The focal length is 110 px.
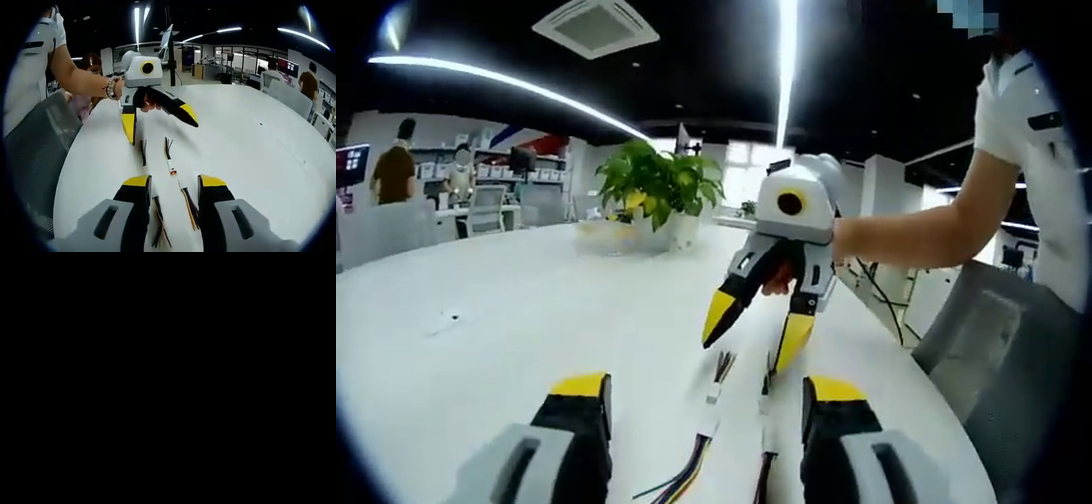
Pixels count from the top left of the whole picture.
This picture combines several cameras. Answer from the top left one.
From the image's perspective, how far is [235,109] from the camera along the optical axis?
373mm

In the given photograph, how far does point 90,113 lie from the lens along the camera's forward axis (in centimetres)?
39.3

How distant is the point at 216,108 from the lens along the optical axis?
37.5 cm

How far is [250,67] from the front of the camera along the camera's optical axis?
153.24 inches

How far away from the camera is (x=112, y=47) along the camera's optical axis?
473.5 centimetres

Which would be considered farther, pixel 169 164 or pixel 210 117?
pixel 210 117

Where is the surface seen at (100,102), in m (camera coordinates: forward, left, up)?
(0.498, 0.388, 0.133)

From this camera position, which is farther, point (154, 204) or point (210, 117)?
point (210, 117)

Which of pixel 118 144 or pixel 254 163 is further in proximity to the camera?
pixel 118 144

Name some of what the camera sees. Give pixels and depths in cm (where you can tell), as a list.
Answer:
- seated person [90,65]
- white connector [173,171]: 17.6 cm

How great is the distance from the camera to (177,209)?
0.398ft

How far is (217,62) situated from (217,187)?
19.933ft

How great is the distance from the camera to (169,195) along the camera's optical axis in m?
0.140

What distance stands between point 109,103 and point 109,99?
7.3 centimetres

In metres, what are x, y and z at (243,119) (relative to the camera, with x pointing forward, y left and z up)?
(0.310, -0.236, 0.026)

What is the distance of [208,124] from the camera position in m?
0.290

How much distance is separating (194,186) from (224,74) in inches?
209.31

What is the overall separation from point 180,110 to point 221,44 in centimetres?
746.7
